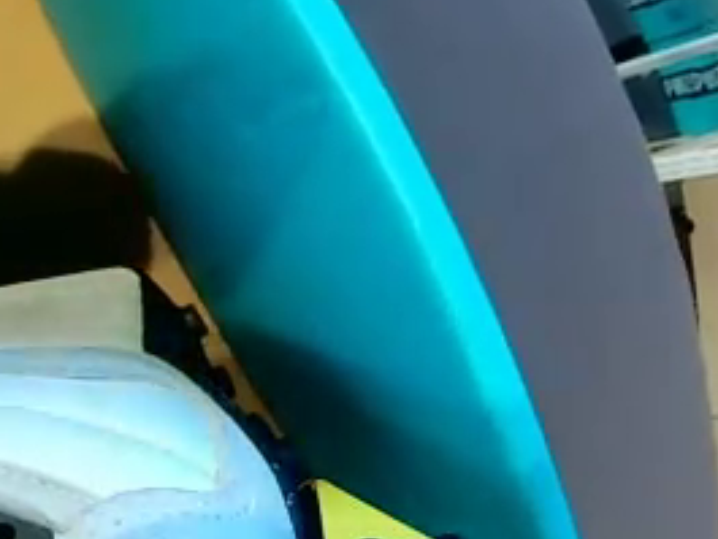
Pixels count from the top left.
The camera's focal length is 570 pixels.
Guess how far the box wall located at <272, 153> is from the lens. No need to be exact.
104 mm.
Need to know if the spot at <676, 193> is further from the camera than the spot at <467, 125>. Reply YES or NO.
YES.
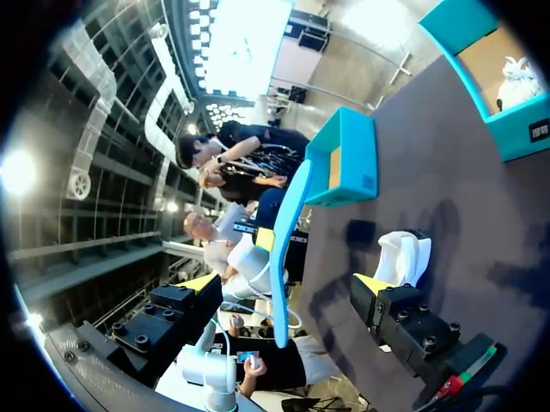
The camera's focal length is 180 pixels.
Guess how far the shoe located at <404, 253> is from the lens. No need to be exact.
288 mm.
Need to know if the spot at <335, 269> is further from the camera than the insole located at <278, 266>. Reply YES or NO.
YES.
